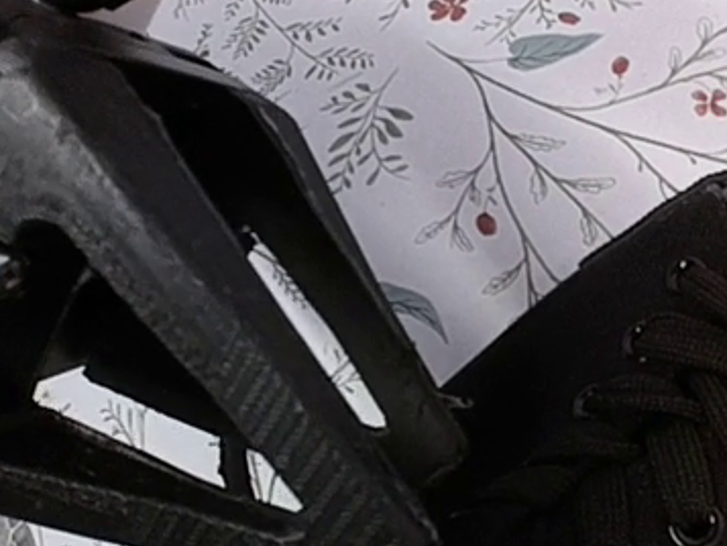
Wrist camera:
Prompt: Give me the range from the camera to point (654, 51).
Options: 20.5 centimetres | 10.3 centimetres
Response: 20.5 centimetres

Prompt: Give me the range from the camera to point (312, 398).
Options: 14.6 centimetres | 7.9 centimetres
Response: 7.9 centimetres

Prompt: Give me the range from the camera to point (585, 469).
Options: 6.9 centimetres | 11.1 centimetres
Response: 11.1 centimetres

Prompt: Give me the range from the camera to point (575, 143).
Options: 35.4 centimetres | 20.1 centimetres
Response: 20.1 centimetres

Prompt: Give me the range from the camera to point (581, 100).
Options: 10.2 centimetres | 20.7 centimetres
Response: 20.7 centimetres

